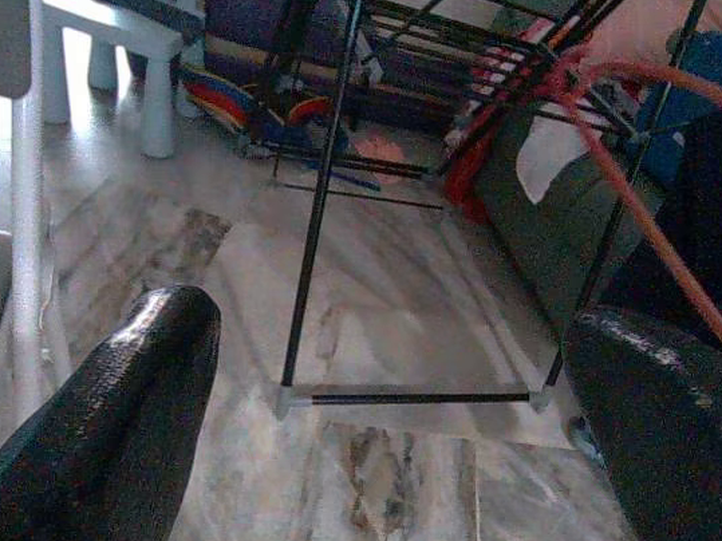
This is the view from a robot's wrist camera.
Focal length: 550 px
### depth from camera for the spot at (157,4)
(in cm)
121.9

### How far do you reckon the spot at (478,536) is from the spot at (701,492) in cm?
89.6

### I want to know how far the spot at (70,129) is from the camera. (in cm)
123.5

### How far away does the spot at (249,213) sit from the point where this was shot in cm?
122.7

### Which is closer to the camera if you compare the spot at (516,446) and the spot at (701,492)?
spot at (701,492)

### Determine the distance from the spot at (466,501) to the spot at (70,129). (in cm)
114.0

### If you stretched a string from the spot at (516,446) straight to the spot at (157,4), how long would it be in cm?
119.7

